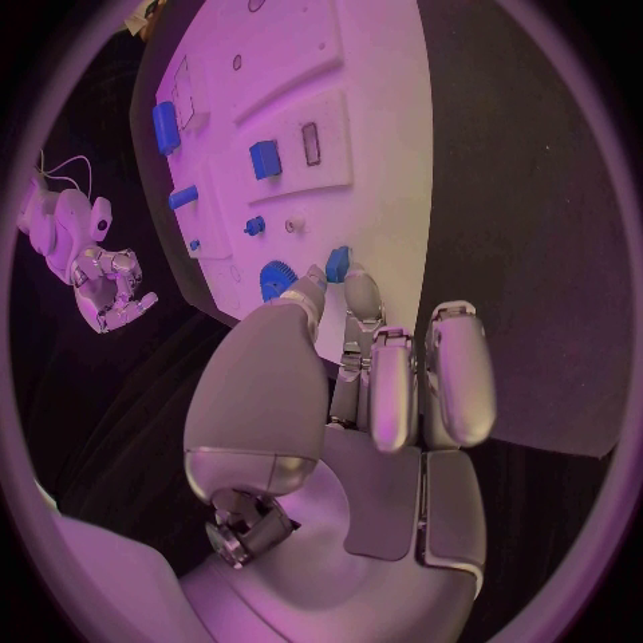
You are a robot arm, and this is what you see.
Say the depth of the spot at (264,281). That's 204 mm.
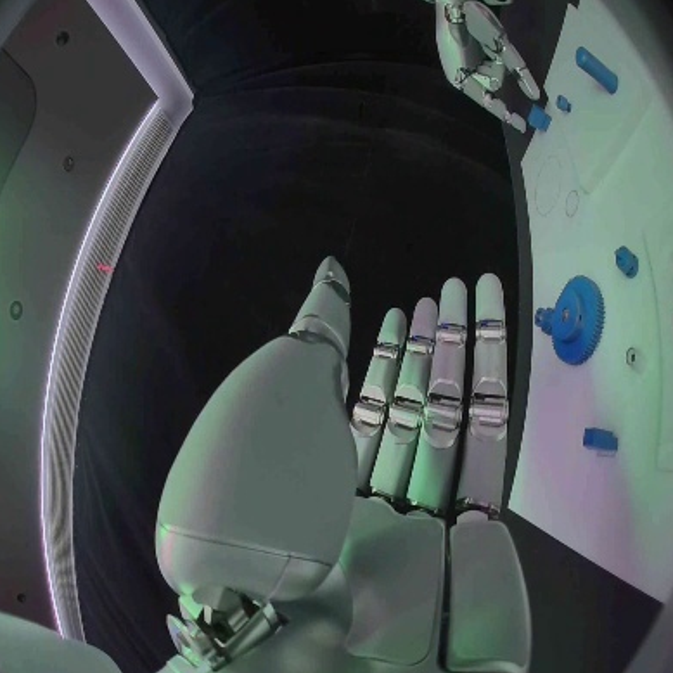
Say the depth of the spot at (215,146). That's 881 mm.
